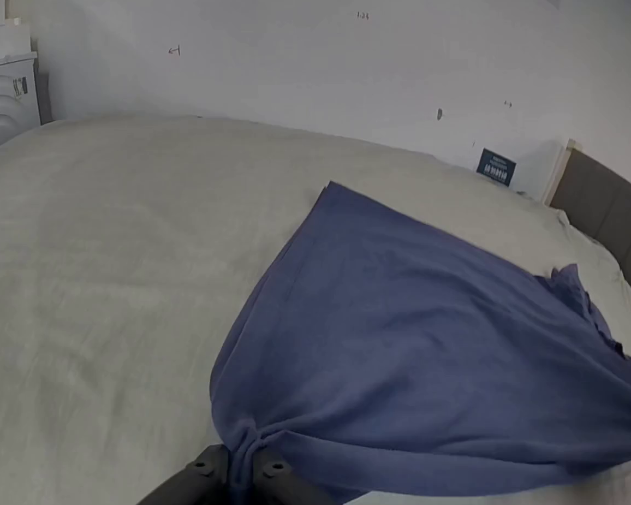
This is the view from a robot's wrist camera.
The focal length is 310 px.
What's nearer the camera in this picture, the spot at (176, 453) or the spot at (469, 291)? spot at (176, 453)
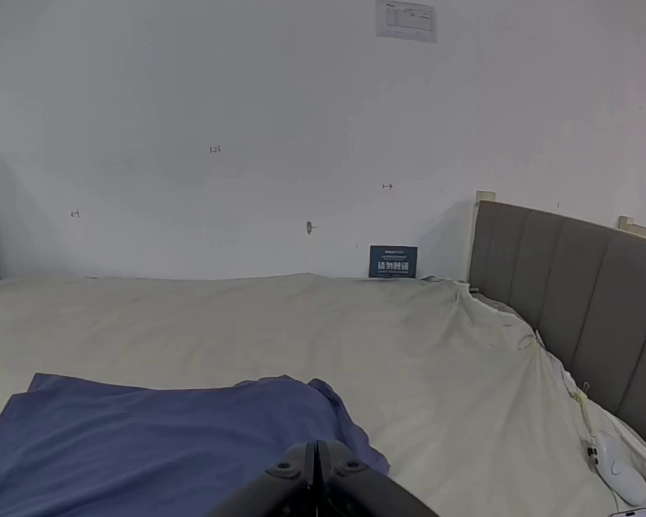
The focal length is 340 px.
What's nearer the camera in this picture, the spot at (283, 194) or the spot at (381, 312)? spot at (381, 312)
